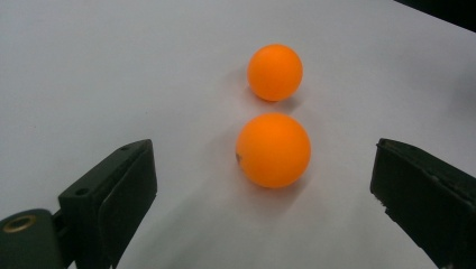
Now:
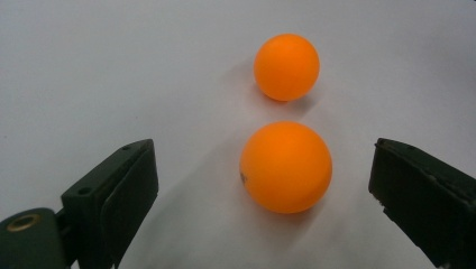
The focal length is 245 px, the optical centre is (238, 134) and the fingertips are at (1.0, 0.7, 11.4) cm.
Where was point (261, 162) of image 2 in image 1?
[253, 143]
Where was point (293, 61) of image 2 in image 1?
[280, 66]
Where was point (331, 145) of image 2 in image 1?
[314, 138]
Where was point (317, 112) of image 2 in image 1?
[301, 111]
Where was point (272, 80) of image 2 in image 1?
[263, 83]
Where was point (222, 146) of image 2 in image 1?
[220, 137]
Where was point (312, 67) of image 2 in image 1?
[297, 72]
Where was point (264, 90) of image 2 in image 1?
[256, 92]
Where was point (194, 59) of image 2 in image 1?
[194, 66]
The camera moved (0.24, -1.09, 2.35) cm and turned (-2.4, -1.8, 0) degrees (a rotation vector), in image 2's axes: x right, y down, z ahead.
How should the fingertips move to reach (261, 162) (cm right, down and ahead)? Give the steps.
Match in image 1: (253, 143)
Lens distortion: small
Corrected for the turn = (253, 143) rotated by (2.4, 1.8, 0) degrees = (261, 133)
Parallax in y = 133 - 162 = -29 px
Pixels from centre = 133 - 134 = -1 px
Depth = (focal length · move down - pixels from centre · move ahead) / parallax = (245 · (-1.09) - (-1) · 2.35) / (-29) = (-267.05 - (-2.35)) / (-29) = -264.7 / (-29) = 9.1 cm
Right of the camera = (x - centre x) · depth / focal length = (261 - 238) · 9.1 / 245 = 0.9 cm
Down from the camera = (y - centre y) · depth / focal length = (162 - 134) · 9.1 / 245 = 1.0 cm
From the fingertips = (right, down, depth) - fingertips = (0.9, 1.0, 9.1) - (1.0, 0.7, 11.4) = (-0.1, 0.3, -2.3) cm
Between the fingers? yes
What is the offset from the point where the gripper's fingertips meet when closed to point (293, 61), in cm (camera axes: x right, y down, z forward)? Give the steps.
Match in image 1: (280, 66)
Lens distortion: small
Corrected for the turn = (280, 66) rotated by (2.4, 1.8, 0) degrees = (289, 54)
Parallax in y = 54 - 61 = -7 px, too small to triangulate
Depth ≈ 13.4 cm
Right of the camera = (x - centre x) · depth / focal length = (293 - 238) · 13.4 / 245 = 3.0 cm
Down from the camera = (y - centre y) · depth / focal length = (61 - 134) · 13.4 / 245 = -4.0 cm
From the fingertips = (right, down, depth) - fingertips = (3.0, -4.0, 13.4) - (1.0, 0.7, 11.4) = (2.0, -4.7, 2.0) cm
Between the fingers? no
